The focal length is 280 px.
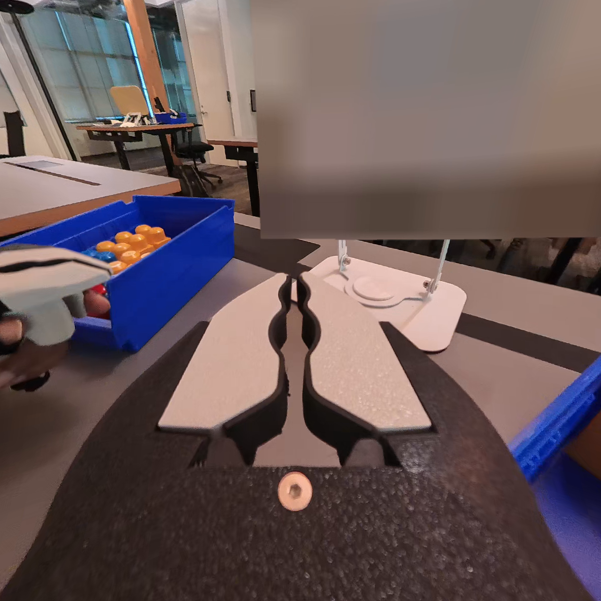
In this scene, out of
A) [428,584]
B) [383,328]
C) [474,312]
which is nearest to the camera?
[428,584]

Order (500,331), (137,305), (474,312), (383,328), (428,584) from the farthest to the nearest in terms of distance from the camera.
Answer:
1. (474,312)
2. (500,331)
3. (137,305)
4. (383,328)
5. (428,584)

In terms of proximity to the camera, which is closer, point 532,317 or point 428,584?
point 428,584

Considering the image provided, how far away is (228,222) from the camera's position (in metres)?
0.467

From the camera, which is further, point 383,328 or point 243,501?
point 383,328

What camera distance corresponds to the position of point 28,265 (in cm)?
18.9

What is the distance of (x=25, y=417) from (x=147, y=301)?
14.7 centimetres

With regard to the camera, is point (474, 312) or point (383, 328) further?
point (474, 312)

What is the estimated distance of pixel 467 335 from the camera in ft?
1.119

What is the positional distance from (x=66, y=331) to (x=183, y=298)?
0.629 ft

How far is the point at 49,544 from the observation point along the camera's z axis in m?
0.047

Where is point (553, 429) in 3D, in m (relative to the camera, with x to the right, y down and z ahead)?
(0.138, 0.070, 0.159)

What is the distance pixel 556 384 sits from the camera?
0.282 m

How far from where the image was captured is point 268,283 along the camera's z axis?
0.116m

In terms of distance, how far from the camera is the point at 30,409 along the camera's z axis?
26.4 centimetres

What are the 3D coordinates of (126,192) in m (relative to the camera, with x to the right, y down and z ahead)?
(-0.451, -0.281, 0.707)

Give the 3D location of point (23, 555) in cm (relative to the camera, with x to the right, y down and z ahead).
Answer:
(-17.6, 16.1, 17.8)

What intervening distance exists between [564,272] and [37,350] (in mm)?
2517

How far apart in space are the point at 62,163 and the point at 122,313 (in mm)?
1314

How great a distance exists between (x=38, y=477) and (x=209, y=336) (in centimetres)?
24.8

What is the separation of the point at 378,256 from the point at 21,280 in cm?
47.3

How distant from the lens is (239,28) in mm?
4208

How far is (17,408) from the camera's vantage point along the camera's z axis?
0.265 meters
